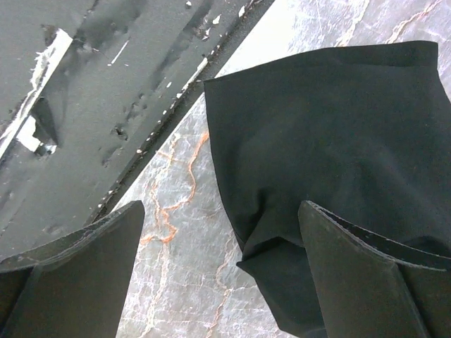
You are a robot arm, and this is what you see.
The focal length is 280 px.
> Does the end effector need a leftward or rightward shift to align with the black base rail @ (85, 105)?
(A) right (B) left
(B)
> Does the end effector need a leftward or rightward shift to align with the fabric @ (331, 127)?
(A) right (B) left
(A)
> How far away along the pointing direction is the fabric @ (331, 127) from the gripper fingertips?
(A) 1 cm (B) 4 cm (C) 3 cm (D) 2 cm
(B)
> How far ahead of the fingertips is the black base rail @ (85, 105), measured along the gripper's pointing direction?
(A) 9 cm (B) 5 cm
(B)
